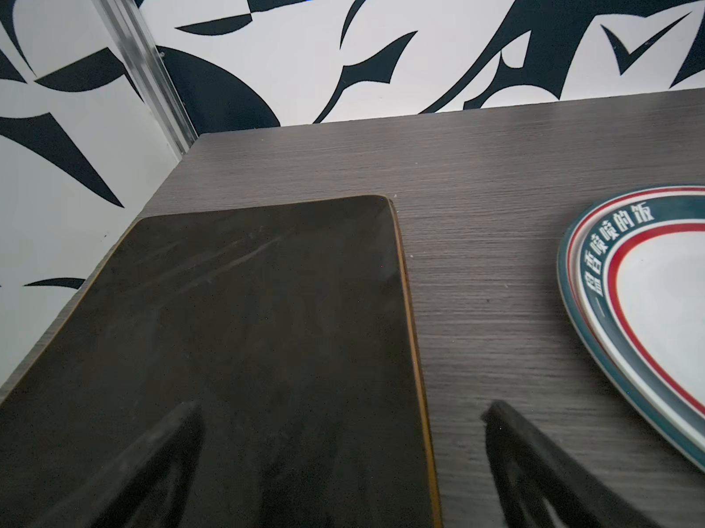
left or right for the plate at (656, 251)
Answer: right
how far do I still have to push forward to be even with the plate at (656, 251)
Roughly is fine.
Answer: 0.10 metres
